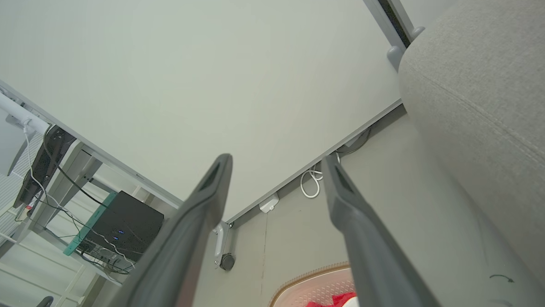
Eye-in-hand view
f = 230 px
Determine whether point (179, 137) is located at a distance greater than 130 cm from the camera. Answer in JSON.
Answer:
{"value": false}
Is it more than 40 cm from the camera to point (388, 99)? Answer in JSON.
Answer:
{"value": true}
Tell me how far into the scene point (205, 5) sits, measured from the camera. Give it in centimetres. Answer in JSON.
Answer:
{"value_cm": 57.6}
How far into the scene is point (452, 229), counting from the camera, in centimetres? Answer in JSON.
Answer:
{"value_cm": 46.1}
